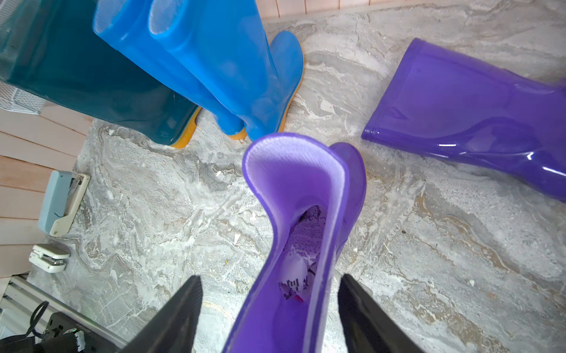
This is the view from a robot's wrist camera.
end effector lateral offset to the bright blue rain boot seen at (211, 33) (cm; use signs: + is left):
+6
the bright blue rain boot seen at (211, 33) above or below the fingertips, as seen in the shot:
above
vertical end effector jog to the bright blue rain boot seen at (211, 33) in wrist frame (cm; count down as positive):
-11
